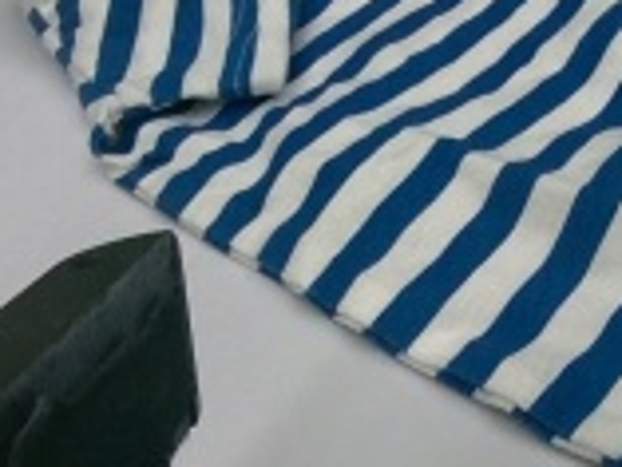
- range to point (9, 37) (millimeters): 314
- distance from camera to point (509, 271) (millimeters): 172
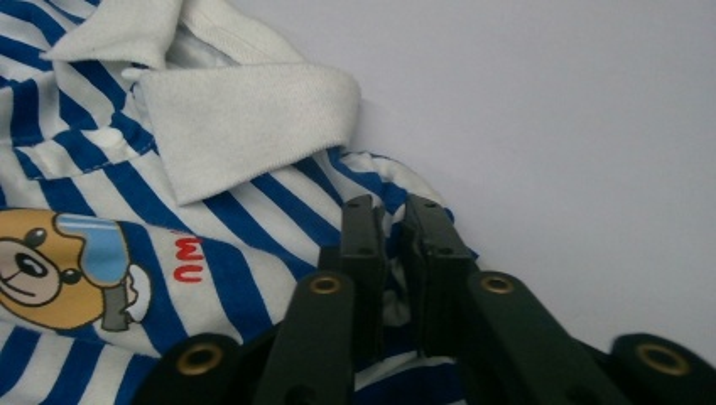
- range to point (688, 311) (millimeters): 109
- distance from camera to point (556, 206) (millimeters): 128
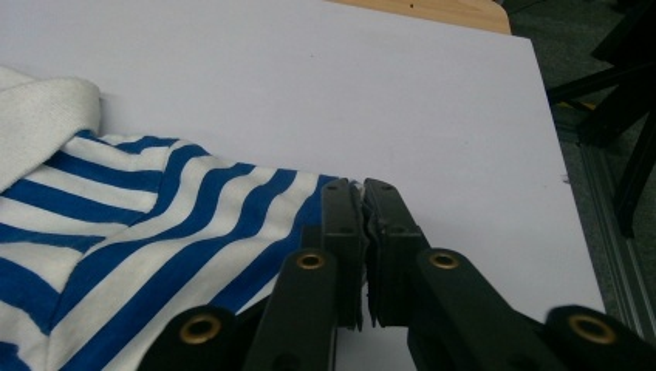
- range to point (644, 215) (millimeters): 1049
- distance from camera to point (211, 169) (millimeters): 144
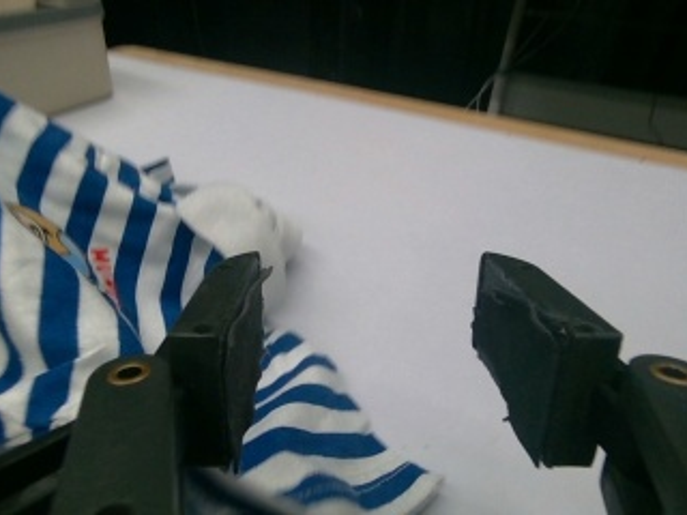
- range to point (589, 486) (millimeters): 169
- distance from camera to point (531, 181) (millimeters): 356
